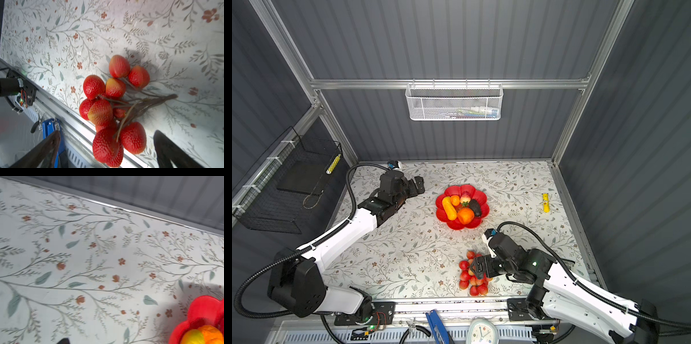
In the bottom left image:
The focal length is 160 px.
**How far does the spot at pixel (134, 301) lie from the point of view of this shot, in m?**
I'd say 0.328 m.

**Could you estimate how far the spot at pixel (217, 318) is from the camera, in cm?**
Depth: 30.2 cm.

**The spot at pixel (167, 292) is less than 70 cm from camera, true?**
Yes

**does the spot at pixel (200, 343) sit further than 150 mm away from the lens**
Yes

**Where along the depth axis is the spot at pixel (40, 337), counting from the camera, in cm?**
Close to 29.4 cm.

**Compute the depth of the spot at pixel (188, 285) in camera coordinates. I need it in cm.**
Looks like 35.4 cm.

